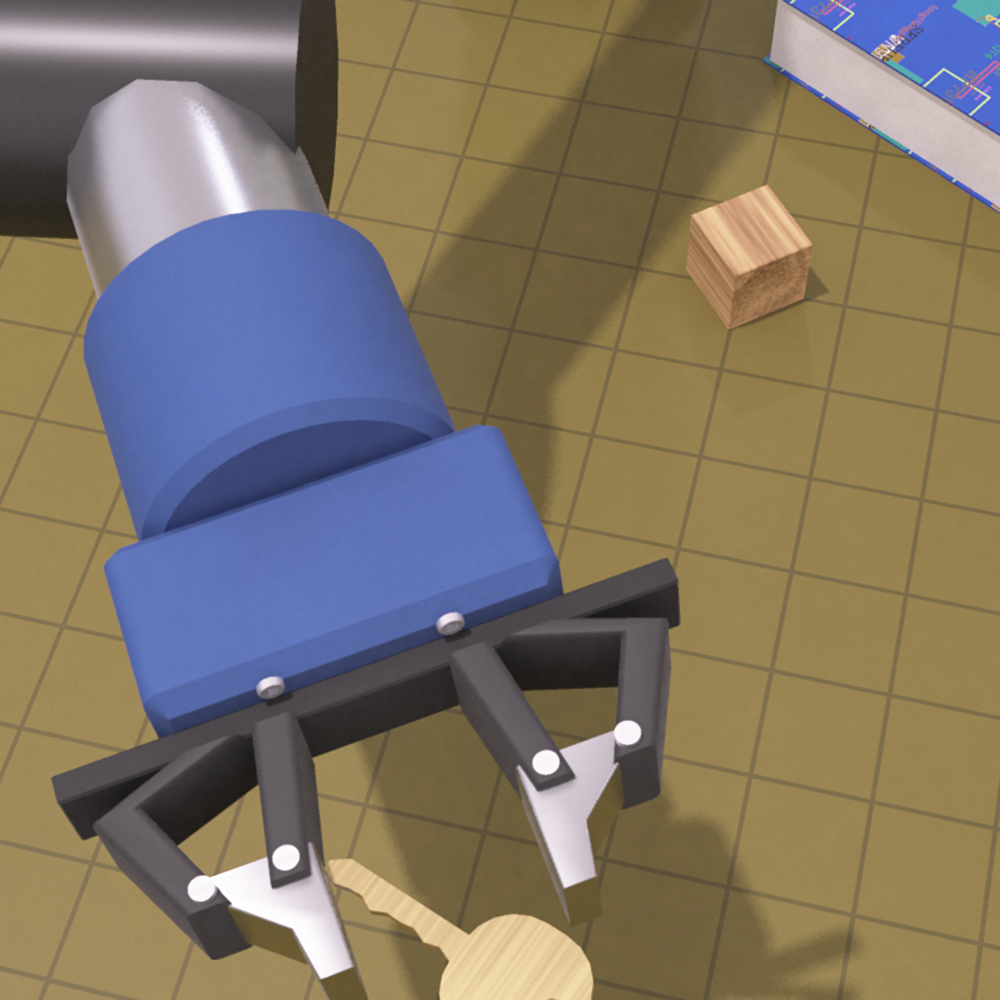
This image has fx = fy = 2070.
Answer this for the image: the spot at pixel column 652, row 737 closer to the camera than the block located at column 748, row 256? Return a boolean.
True
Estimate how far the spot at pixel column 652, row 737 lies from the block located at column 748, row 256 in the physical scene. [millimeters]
296 mm
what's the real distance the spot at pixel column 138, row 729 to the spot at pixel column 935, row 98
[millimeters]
317 mm
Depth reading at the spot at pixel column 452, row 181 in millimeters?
679 mm
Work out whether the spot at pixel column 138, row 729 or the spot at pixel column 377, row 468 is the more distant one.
The spot at pixel column 138, row 729
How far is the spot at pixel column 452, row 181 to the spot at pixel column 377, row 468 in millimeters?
309 mm
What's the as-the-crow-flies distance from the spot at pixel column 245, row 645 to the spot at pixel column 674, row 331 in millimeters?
304 mm
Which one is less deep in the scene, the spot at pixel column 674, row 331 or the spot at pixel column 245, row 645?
The spot at pixel column 245, row 645
